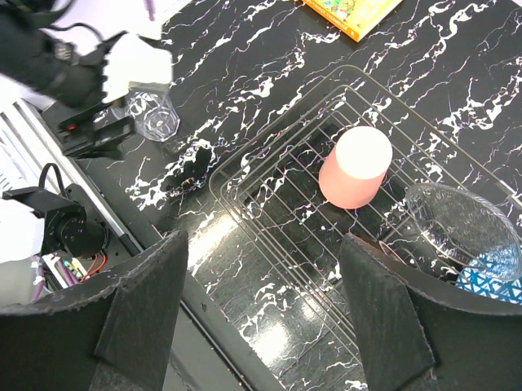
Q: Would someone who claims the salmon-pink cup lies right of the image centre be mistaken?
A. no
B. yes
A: A.
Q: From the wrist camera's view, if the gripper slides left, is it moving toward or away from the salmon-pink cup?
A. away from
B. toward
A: A.
